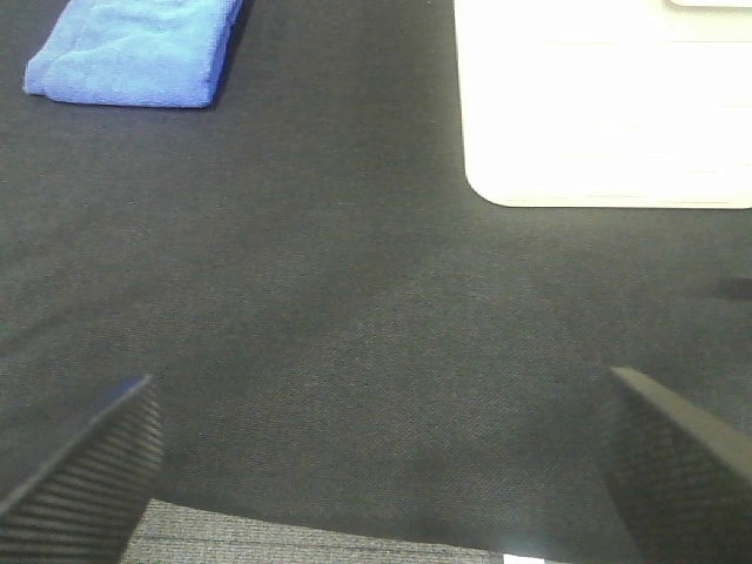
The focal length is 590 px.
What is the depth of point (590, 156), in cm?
41.8
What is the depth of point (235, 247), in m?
0.41
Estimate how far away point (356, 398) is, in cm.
34.6
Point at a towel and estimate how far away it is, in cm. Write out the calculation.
Position in the image: (111, 52)
Edge pixels: (38, 53), (225, 53)
Apparent size = 225 − 38 = 187 px
Real size ≈ 15.9 cm
Distance = focal length × real size / apparent size = 590 × 15.9 / 187 = 50.2 cm
